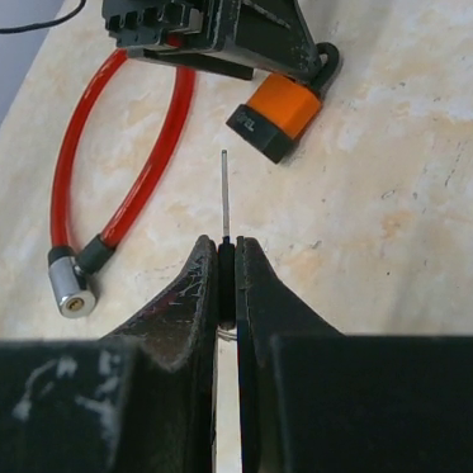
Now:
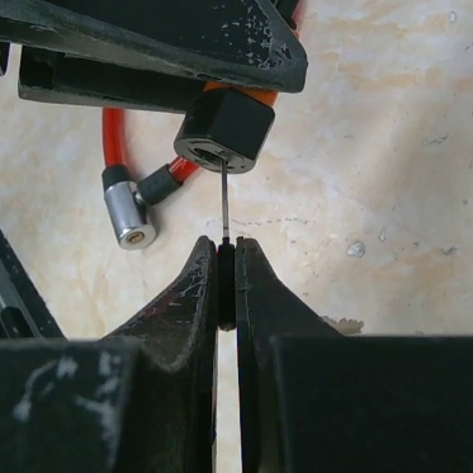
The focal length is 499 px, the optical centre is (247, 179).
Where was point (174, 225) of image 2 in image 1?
[110, 287]
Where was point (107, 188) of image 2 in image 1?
[50, 265]
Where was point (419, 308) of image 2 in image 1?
hidden
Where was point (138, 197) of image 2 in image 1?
[77, 268]
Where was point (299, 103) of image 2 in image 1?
[199, 156]
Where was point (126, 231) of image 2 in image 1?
[64, 298]
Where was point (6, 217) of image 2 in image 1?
out of view
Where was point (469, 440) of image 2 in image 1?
on the gripper
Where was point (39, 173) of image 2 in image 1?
[6, 274]
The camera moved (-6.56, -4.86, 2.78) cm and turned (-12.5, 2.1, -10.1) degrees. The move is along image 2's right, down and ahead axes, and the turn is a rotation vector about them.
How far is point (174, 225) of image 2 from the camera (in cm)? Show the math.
In image 1: (110, 287)
Lens distortion: small
Corrected for the turn = (110, 287) rotated by (12.5, -2.1, 10.1) degrees = (86, 151)
Disparity in x = 86 - 174 = -88 px
Pixels from centre = 86 - 247 = -161 px
Depth = (focal length · move right - pixels from centre · move ahead) / disparity = (499 · (-6.56) - (-161) · 2.78) / (-88) = (-3273.44 - (-447.58)) / (-88) = -2825.86 / (-88) = 32.1 cm
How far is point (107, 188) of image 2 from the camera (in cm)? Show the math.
In image 1: (50, 265)
Lens distortion: small
Corrected for the turn = (50, 265) rotated by (12.5, -2.1, 10.1) degrees = (27, 119)
Disparity in x = 27 - 107 = -80 px
Pixels from centre = 27 - 247 = -220 px
Depth = (focal length · move right - pixels from centre · move ahead) / disparity = (499 · (-6.56) - (-220) · 2.78) / (-80) = (-3273.44 - (-611.6)) / (-80) = -2661.84 / (-80) = 33.3 cm
